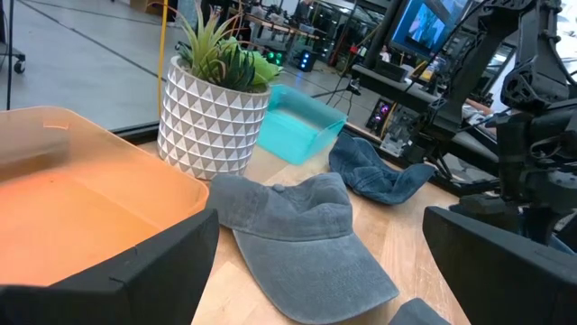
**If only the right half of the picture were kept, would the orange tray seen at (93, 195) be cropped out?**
yes

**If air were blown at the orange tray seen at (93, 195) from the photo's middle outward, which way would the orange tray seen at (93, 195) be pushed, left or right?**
left

